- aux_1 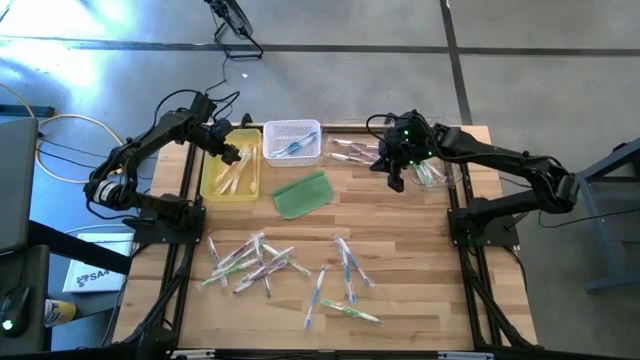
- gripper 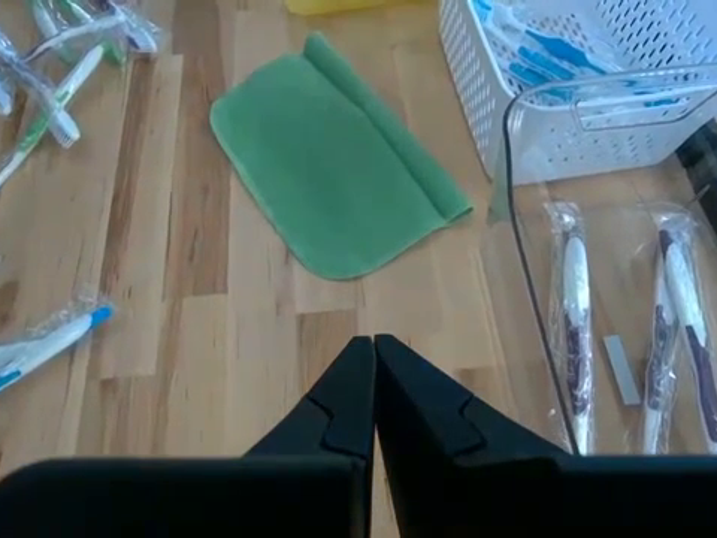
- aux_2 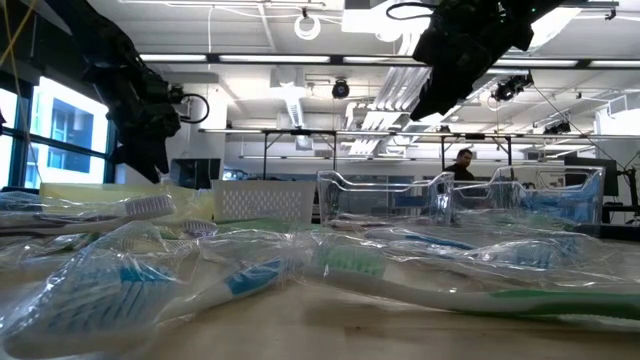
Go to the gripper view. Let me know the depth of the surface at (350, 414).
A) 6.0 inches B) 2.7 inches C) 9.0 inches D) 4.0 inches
B
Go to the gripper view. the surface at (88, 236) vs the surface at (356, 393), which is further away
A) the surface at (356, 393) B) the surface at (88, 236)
B
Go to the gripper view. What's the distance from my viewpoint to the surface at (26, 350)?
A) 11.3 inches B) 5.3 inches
A
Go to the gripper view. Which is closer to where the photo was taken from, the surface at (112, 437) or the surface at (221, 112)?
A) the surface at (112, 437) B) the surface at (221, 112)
A
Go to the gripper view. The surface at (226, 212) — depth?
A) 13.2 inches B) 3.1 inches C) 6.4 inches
A
